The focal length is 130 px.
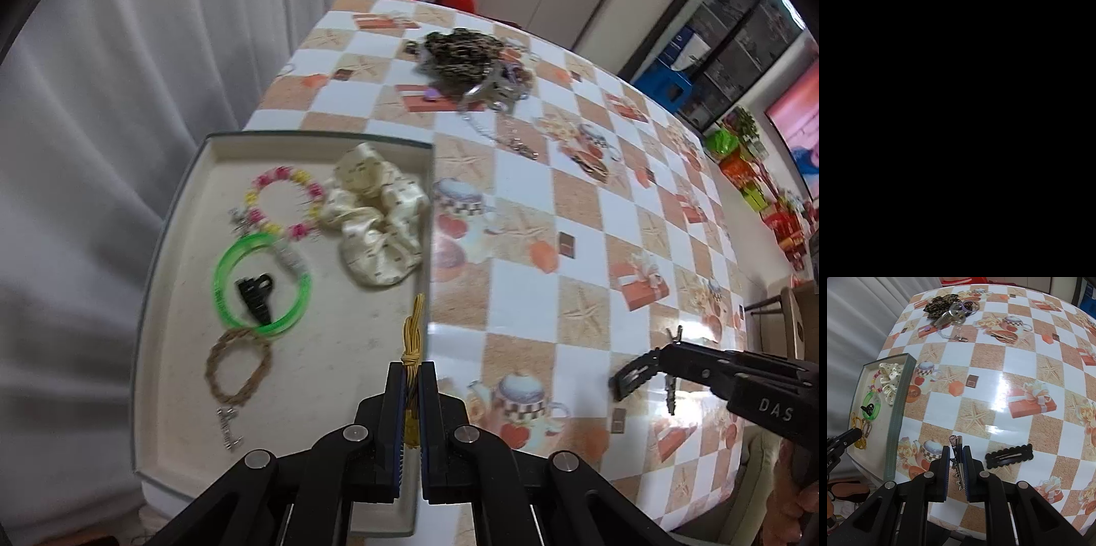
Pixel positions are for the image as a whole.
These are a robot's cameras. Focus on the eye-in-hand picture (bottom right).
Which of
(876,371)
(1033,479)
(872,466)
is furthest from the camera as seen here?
(876,371)

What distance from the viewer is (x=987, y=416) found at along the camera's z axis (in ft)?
0.712

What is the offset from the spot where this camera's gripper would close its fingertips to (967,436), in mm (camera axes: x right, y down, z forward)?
(17, 0, 91)

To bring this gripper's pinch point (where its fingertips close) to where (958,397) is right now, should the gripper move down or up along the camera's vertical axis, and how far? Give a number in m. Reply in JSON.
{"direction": "up", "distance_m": 0.070}

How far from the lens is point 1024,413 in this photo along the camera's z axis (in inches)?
7.94

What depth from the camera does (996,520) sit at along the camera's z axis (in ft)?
0.121

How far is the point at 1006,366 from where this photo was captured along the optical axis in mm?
225

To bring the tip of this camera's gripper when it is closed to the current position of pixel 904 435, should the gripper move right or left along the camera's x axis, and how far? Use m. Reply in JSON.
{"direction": "left", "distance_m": 0.116}

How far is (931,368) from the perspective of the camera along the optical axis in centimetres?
26.5

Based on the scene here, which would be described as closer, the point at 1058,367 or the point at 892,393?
the point at 1058,367

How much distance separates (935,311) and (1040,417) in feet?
1.164

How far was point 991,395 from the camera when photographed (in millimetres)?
222

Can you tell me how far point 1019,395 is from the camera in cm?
21.0

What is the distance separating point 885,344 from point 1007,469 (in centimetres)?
50.9

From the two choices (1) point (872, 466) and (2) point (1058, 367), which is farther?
(1) point (872, 466)

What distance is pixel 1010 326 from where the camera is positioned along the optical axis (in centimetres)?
24.0

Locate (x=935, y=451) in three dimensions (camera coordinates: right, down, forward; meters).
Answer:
(-0.049, 0.076, 0.227)

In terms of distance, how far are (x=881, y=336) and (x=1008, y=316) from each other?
24.07 inches

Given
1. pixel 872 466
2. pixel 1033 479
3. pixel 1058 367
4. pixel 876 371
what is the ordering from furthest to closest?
pixel 876 371 → pixel 872 466 → pixel 1058 367 → pixel 1033 479

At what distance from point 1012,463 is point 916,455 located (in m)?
0.182

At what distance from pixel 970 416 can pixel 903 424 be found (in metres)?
0.149

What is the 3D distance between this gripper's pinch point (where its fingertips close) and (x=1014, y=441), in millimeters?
119

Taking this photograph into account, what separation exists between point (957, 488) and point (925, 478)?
0.548 ft

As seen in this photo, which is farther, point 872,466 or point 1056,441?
point 872,466

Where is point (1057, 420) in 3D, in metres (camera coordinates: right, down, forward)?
(0.175, 0.014, 0.183)

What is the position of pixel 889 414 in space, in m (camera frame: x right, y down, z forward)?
(-0.170, 0.006, 0.267)

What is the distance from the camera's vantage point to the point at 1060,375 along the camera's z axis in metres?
0.194
